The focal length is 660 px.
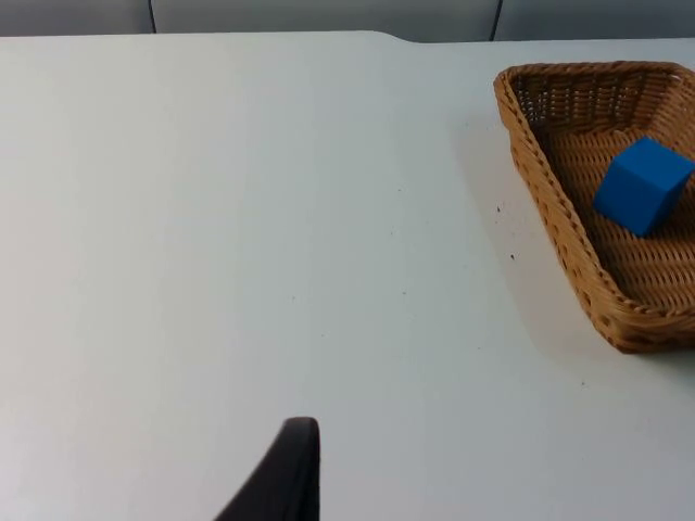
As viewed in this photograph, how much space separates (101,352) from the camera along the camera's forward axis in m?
0.459

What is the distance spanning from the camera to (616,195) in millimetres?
537

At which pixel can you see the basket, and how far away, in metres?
(548,190), 0.500 metres

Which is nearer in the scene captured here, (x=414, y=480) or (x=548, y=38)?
(x=414, y=480)

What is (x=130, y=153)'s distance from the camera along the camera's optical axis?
600 mm

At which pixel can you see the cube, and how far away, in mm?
(643, 185), 513 mm

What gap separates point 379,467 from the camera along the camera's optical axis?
1.357 ft

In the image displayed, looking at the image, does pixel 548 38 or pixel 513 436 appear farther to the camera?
pixel 548 38

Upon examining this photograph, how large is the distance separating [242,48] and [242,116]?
0.123 metres

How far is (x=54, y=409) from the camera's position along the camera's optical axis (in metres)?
0.428

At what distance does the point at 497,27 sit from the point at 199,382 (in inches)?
23.17

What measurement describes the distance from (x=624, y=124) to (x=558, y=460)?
1.179ft

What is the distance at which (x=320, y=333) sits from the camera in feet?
1.567

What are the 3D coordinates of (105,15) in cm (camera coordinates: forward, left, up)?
(76.3, 27.9, 29.1)

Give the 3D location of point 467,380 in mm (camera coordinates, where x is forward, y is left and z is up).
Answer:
(457, -79, -74)

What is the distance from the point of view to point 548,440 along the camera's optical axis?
16.96 inches

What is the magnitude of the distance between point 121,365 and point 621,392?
34.0cm

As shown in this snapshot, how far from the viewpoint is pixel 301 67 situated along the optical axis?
2.314 ft

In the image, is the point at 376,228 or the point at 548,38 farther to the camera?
the point at 548,38
